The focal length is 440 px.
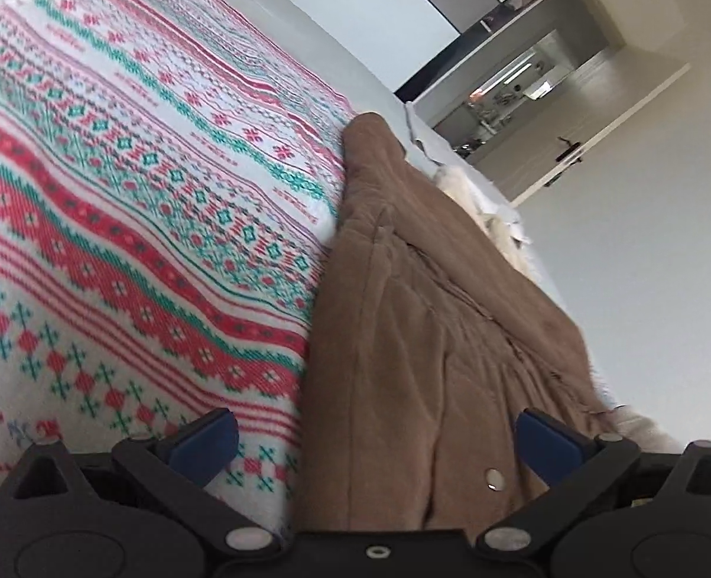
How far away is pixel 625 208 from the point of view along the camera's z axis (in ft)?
6.207

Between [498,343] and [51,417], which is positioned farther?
[498,343]

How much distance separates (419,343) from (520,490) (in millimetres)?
123

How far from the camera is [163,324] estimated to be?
6.45 inches

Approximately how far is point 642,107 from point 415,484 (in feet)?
8.959

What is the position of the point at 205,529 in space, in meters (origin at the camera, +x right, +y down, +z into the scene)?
(-0.025, 0.039, 0.062)

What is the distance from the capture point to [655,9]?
2.018m

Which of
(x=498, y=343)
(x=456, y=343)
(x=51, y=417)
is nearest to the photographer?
(x=51, y=417)

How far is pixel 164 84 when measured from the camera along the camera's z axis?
282 mm

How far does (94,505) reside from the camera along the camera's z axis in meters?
0.061

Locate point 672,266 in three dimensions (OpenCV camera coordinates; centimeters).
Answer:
(136.9, -11.4, 156.3)

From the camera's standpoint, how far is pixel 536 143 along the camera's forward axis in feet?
8.309

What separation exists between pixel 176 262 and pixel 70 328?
0.065 m

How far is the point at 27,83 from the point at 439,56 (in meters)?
2.317

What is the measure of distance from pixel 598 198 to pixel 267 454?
235.3cm

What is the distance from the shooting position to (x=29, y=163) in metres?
0.151

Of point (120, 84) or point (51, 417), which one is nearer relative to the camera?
point (51, 417)

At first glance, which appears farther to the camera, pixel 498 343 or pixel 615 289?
pixel 615 289

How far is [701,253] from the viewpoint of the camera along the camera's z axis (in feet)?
4.820

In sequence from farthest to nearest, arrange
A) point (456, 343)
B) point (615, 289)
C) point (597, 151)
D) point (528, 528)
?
point (597, 151)
point (615, 289)
point (456, 343)
point (528, 528)

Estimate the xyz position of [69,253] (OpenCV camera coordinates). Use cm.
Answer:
(-11.2, -1.5, 14.6)

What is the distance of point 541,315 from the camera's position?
558 millimetres

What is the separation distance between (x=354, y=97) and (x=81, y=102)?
75.9 cm
